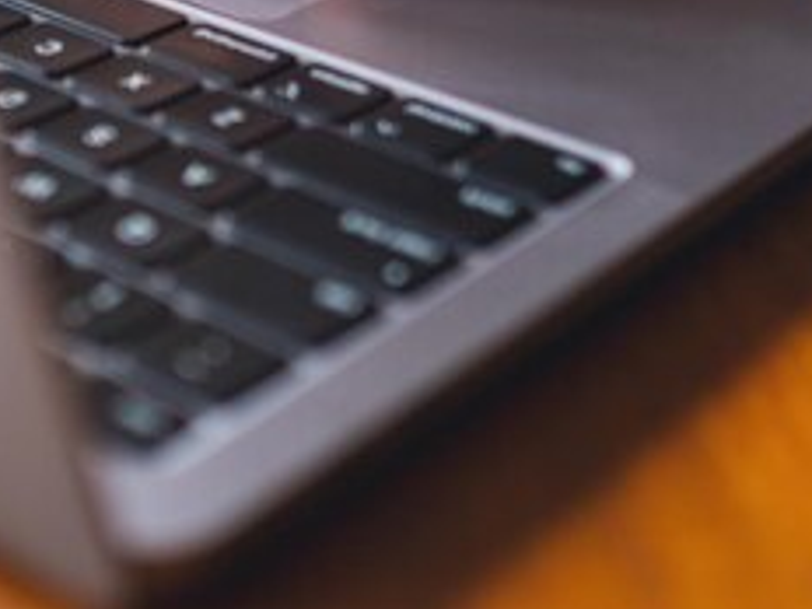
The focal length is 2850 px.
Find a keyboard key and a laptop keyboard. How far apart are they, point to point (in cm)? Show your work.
Keyboard key: pixel (397, 187), depth ≈ 42.8 cm
Laptop keyboard: pixel (218, 187), depth ≈ 42.3 cm
Difference across the image ≈ 2.7 cm
Depth difference = 42.8 − 42.3 = 0.5 cm
Straight-line distance = √(difference across the image² + depth difference²) = √(2.7² + 0.5²) = 2.7 cm
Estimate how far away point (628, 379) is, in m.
0.415
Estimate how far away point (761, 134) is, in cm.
45.5
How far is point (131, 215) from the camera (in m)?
0.416
